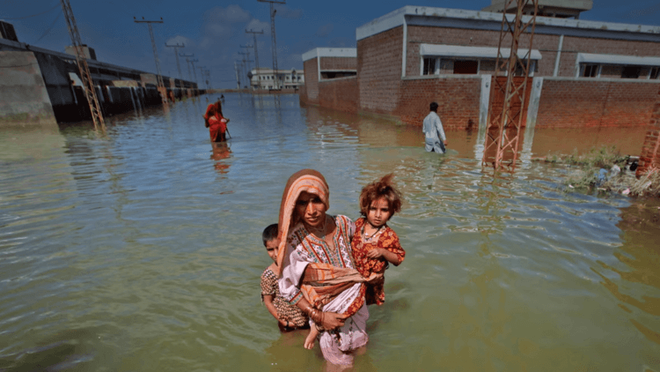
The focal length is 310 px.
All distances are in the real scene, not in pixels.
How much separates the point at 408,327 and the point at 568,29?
2482 cm

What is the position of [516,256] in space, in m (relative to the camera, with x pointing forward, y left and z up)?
(3.89, -2.32, -0.87)

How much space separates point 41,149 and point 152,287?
11.9 metres

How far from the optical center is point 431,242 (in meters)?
4.27

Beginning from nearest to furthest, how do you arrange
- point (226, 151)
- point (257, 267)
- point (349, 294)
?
point (349, 294) → point (257, 267) → point (226, 151)

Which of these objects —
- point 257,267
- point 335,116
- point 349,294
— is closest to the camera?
point 349,294

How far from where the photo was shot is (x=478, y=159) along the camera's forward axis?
924 cm

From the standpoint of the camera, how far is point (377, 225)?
225 cm

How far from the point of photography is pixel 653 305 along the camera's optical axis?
2949 millimetres

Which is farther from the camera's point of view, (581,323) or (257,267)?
(257,267)

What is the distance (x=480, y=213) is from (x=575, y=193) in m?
2.41

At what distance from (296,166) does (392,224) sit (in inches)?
180

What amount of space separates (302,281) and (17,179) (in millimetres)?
9276

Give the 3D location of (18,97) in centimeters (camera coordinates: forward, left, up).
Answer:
(1784, 1788, 507)

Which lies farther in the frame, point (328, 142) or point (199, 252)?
point (328, 142)

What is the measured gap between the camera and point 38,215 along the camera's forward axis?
5.26 metres

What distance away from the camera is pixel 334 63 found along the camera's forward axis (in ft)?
123

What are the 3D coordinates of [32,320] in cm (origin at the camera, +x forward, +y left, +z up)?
(292, 280, -126)

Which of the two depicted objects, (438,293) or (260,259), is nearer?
(438,293)

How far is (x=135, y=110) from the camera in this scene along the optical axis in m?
33.4

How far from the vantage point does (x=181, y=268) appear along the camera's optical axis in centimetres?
381

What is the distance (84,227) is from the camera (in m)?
4.82

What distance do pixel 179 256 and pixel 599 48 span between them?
27.8 meters
